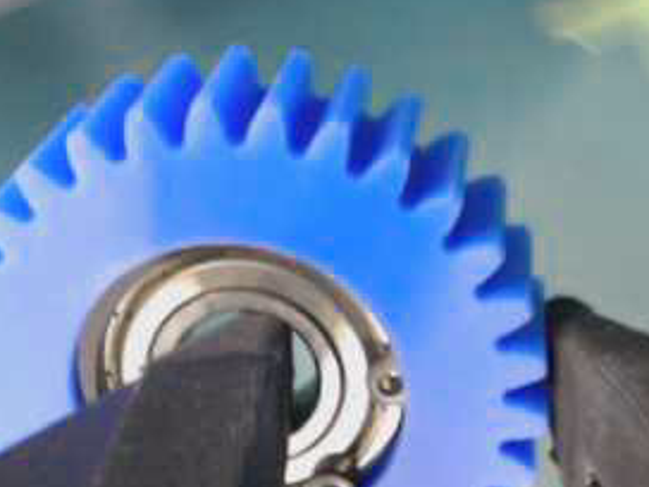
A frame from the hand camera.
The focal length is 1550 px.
Query: Depth estimate for the small gear at [449, 380], please.
Result: Approximately 16.1 centimetres.
Query: Give an estimate of the distance between the small gear at [449, 380] and the surface at [79, 282].
Result: Approximately 4.0 centimetres.
Query: Which is nearest the camera out of the surface at [504, 125] and the surface at [390, 206]?
Result: The surface at [390, 206].
Query: Could you tell me how far apart the surface at [449, 340] and the surface at [442, 25] really are?
Result: Approximately 6.8 centimetres.
Query: Depth of the surface at [79, 282] from the viewer?
Result: Approximately 16.4 centimetres.
Query: Tell me how far into the scene the surface at [549, 79] sits, measured from the camera.
Result: Approximately 21.5 centimetres.
Query: What's the range from the camera to the surface at [449, 340]?
Result: Approximately 16.0 centimetres.
